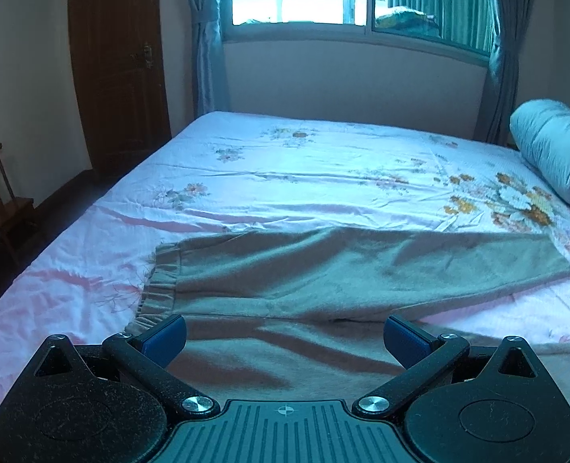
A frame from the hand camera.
Prompt: Check which of the spot at (457, 295) and the spot at (191, 40) is farther from the camera.
Response: spot at (191, 40)

Prompt: The spot at (215, 227) to the spot at (467, 232), how far? I need it in inches. No need to be exact.
Response: 21

Prompt: is the spot at (428, 442) behind the spot at (189, 245) depth-wise
True or false?
Response: false

Prompt: Is the spot at (467, 232) more distant from the camera than 30 inches? True or false?
Response: false

Prompt: distance camera the spot at (199, 219)
I need it in inches. No need to be exact.
Response: 25

Prompt: I want to know how far the spot at (215, 227) is from the camera. I need it in inches. No need to be exact.
Response: 24

Prompt: how far is it the spot at (191, 40) to the spot at (428, 442)
I need it in inches. No need to be exact.
Response: 78

